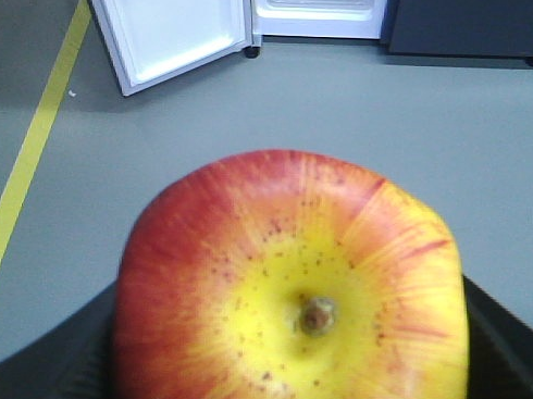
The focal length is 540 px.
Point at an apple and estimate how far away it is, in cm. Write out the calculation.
Location: (290, 306)
Edges: (116, 300), (463, 300)
Size in pixels = 463 - 116 = 347 px
True size ~ 6.2 cm
Distance = focal length * true size / size in pixels = 540 * 6.2 / 347 = 9.6 cm
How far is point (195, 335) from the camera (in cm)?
9.0
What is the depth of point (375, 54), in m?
1.548
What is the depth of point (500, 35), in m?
1.445
